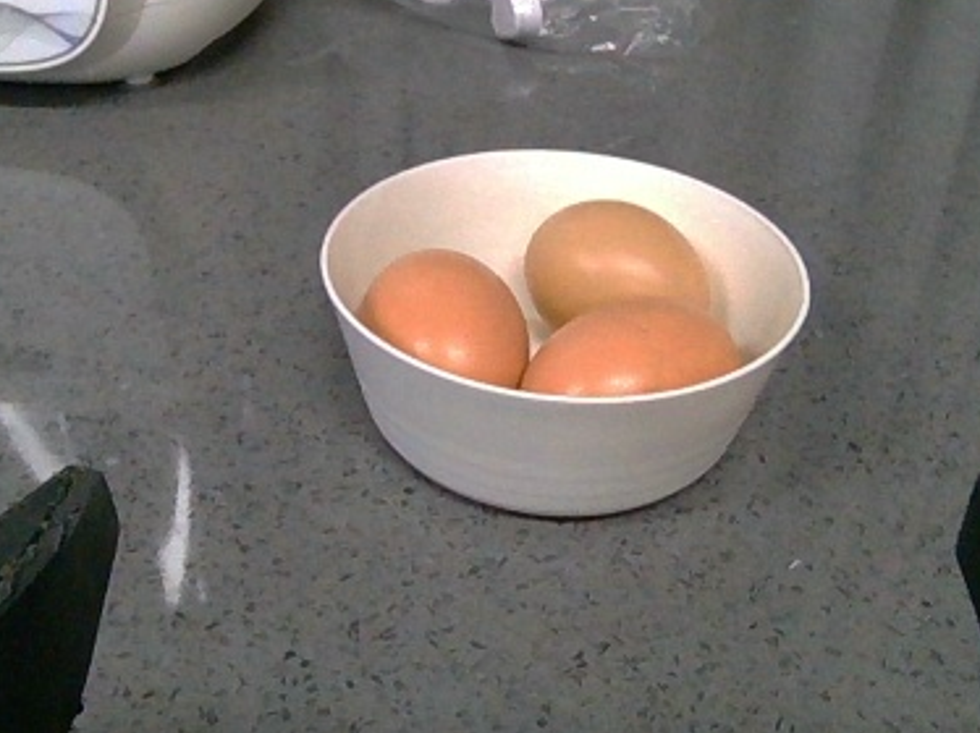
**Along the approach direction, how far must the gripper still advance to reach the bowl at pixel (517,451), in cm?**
10.0 cm

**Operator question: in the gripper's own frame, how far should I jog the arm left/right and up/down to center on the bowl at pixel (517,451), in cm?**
right: 1.0 cm, then down: 7.8 cm

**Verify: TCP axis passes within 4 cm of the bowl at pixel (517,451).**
no

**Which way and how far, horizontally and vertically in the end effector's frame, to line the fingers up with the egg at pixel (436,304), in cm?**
left: 0.8 cm, then down: 6.3 cm

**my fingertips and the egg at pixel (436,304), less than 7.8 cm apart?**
no

